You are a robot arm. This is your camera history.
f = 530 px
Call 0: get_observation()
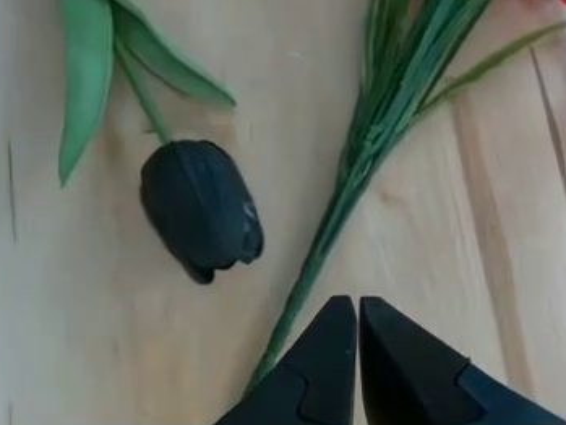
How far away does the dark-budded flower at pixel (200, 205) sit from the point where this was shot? 16 cm
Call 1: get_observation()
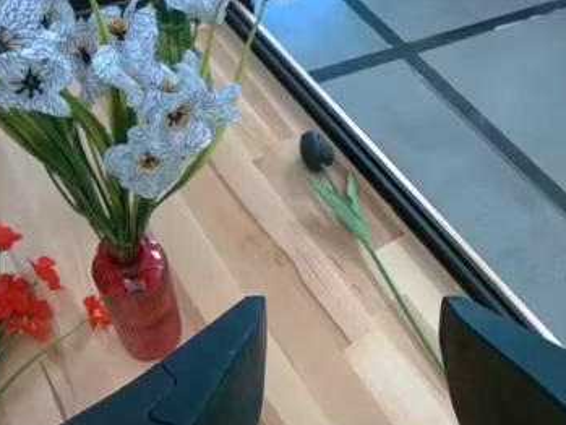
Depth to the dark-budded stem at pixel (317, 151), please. 56 cm
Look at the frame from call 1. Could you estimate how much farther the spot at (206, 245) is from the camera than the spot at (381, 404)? 9 cm
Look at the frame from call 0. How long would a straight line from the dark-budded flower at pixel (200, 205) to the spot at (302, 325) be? 6 cm
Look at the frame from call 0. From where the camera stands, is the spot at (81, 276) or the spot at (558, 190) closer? The spot at (81, 276)
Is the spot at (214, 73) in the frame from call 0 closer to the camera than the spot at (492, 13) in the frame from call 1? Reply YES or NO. YES
